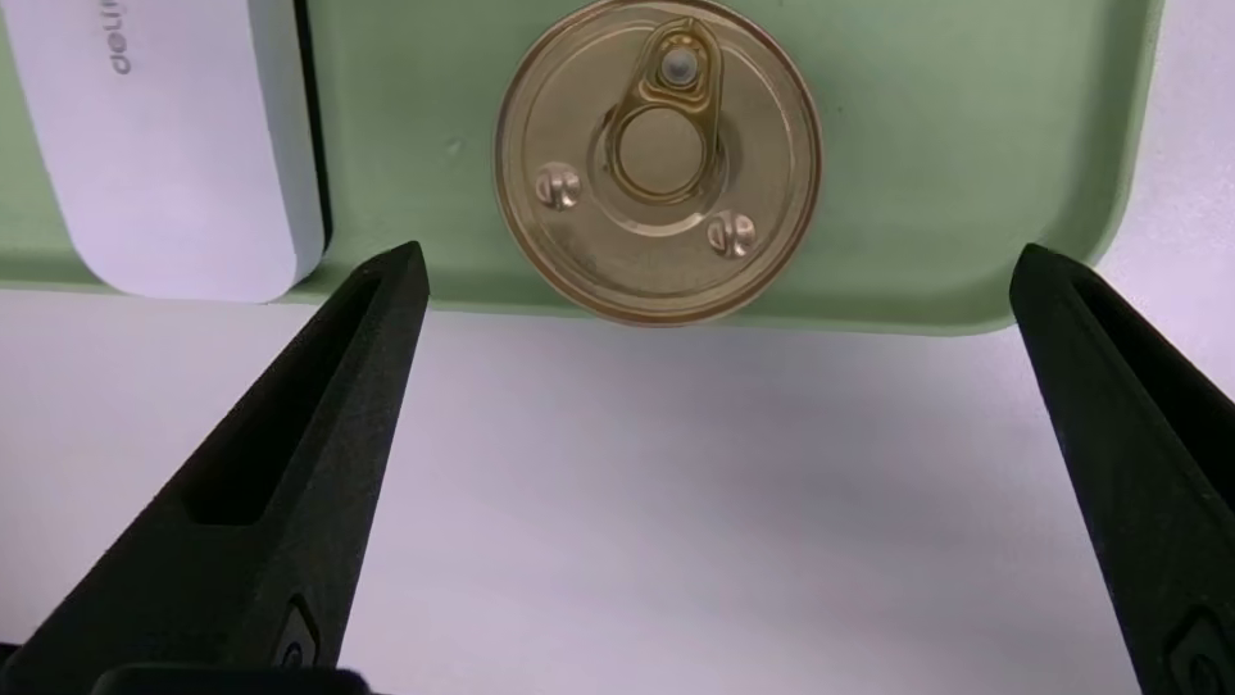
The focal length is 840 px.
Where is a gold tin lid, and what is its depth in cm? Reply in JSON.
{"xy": [657, 133], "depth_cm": 16.3}
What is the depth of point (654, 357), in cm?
21.8
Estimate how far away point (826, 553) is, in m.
0.229
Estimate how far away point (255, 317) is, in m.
0.234
